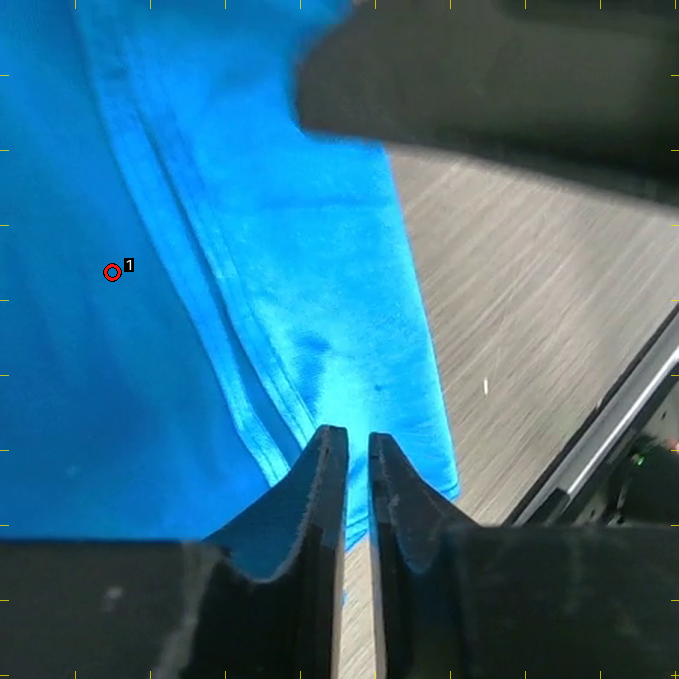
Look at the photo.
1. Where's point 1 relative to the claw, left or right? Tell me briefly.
I'm going with left.
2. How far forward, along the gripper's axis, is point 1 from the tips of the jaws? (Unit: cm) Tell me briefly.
3.4 cm along the approach axis.
